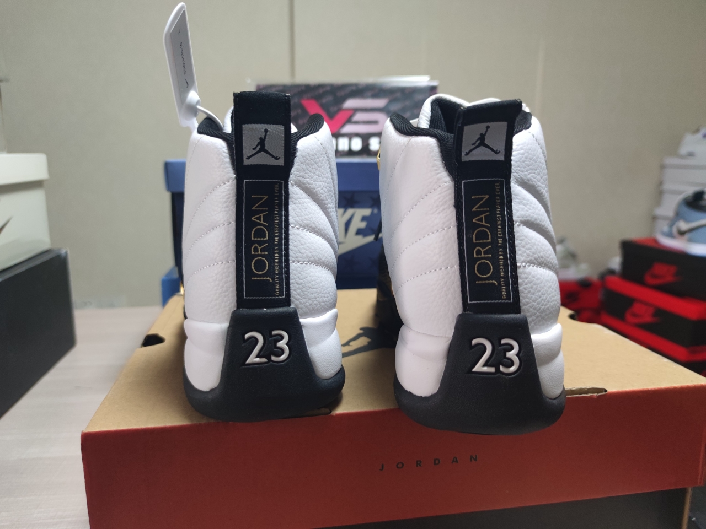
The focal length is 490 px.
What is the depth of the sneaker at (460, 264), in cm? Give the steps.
Edges: (460, 100), (483, 433)
True size across the view: about 24.4 cm
Apparent size = sqrt((483 - 460)^2 + (433 - 100)^2) = 334 px
Distance from the camera = focal length * true size / apparent size = 490 * 24.4 / 334 = 35.8 cm
